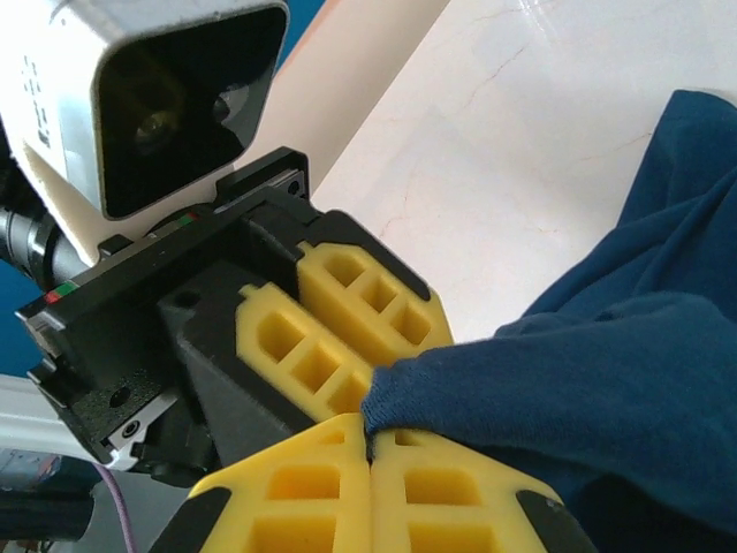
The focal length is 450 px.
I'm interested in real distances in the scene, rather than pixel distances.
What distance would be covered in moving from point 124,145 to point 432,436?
0.257ft

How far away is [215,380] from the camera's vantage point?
0.321ft

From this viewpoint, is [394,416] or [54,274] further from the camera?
[54,274]

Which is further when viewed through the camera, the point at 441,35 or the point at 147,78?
the point at 441,35

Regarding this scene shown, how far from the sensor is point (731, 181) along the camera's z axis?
271 millimetres

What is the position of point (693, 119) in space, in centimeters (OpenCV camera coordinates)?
(23.2, -11.1, 31.7)

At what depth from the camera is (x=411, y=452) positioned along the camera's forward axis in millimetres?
74

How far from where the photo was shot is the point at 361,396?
10.5 centimetres

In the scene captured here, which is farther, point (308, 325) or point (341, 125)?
point (341, 125)

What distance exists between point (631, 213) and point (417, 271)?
0.666 feet

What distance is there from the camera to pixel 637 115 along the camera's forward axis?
1.234 ft

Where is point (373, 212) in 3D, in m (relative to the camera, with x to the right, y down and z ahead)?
(0.009, -0.080, 0.564)

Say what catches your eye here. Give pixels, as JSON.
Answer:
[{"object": "t-shirt", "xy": [576, 380]}]

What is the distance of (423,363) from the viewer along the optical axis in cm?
9.2

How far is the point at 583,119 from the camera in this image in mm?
411

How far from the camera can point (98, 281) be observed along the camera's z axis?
0.10 meters

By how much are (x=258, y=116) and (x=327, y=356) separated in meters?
0.06

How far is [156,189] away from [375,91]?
69.4 cm
